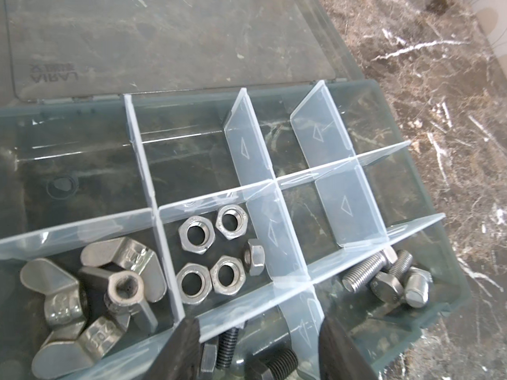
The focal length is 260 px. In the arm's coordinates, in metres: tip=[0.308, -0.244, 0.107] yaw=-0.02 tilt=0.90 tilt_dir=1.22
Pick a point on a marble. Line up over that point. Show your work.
Marble: pixel (488, 363)
Going straight down, the gripper lands at: (226, 324)
Gap right in the image ≈ 0.294 m
Gap up in the image ≈ -0.053 m
Image right, in the arm's axes = (cos(yaw), sin(yaw)) = (cos(-0.02), sin(-0.02)) = (1.000, -0.020)
Image up, in the arm's axes = (-sin(yaw), cos(yaw)) = (0.020, 1.000)
Move = gap right × image right + gap up × image up = 0.294 × (1.000, -0.020) + (-0.053) × (0.020, 1.000) = (0.293, -0.059) m
Goal = tip + move = (0.308, -0.244) + (0.293, -0.059) = (0.601, -0.303) m
Length of the move = √(0.293² + (-0.059)²) = 0.299 m
Lined up already (within 0.02 m)? 0.299 ≥ 0.02, so no
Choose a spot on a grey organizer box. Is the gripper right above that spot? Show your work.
Grey organizer box: pixel (75, 172)
Going straight down, the gripper lands at: (226, 324)
Gap right in the image ≈ -0.092 m
Gap up in the image ≈ 0.085 m
Image right, in the arm's axes = (cos(yaw), sin(yaw)) = (cos(-0.02), sin(-0.02)) = (1.000, -0.020)
Image up, in the arm's axes = (-sin(yaw), cos(yaw)) = (0.020, 1.000)
Move = gap right × image right + gap up × image up = -0.092 × (1.000, -0.020) + 0.085 × (0.020, 1.000) = (-0.090, 0.087) m
Goal = tip + move = (0.308, -0.244) + (-0.090, 0.087) = (0.218, -0.157) m
Length of the move = √((-0.090)² + 0.087²) = 0.125 m
Lined up (within 0.02 m)? 0.125 ≥ 0.02, so no
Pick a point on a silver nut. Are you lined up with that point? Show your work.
Silver nut: pixel (200, 222)
Going straight down, the gripper lands at: (226, 324)
Gap right in the image ≈ -0.008 m
Gap up in the image ≈ 0.058 m
Image right, in the arm's axes = (cos(yaw), sin(yaw)) = (cos(-0.02), sin(-0.02)) = (1.000, -0.020)
Image up, in the arm's axes = (-sin(yaw), cos(yaw)) = (0.020, 1.000)
Move = gap right × image right + gap up × image up = -0.008 × (1.000, -0.020) + 0.058 × (0.020, 1.000) = (-0.007, 0.058) m
Goal = tip + move = (0.308, -0.244) + (-0.007, 0.058) = (0.301, -0.186) m
Length of the move = √((-0.007)² + 0.058²) = 0.058 m
Lined up (within 0.02 m)? 0.058 ≥ 0.02, so no
